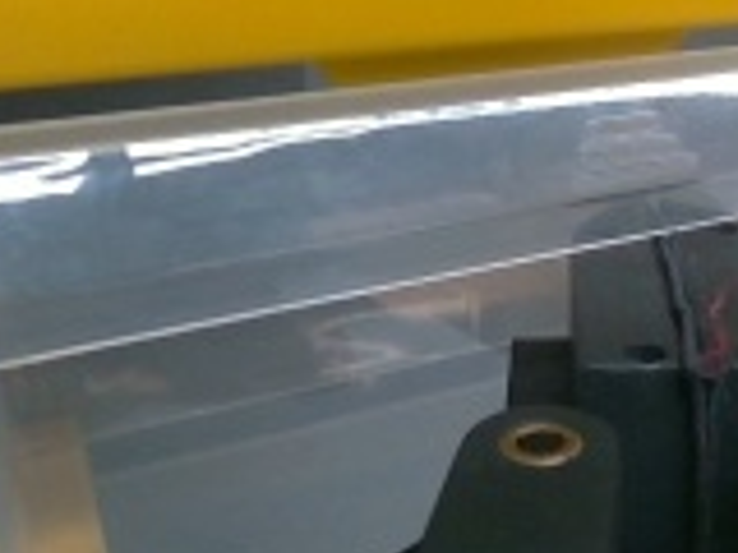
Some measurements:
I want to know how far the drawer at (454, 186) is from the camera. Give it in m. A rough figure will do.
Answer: 0.08 m or so.
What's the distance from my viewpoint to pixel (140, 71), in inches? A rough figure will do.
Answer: The depth is 3 in.
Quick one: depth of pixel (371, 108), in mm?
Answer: I'd estimate 74 mm.
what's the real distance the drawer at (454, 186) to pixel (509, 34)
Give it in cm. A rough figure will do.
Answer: The distance is about 2 cm.
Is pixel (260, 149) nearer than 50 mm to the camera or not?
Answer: no
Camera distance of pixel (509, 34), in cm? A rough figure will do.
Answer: Close to 9 cm.
